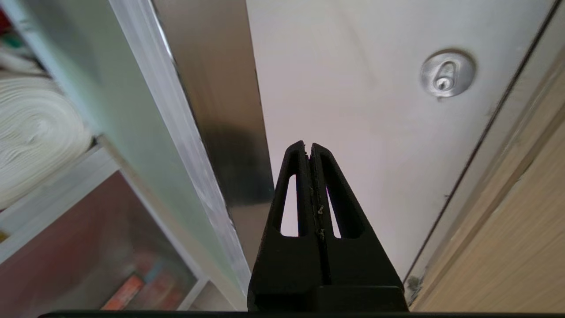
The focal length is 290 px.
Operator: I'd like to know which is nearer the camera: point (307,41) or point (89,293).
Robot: Point (307,41) is the nearer one.
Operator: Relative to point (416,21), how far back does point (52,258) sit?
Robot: 33.2 centimetres farther.
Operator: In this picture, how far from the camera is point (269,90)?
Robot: Depth: 43.0 centimetres.
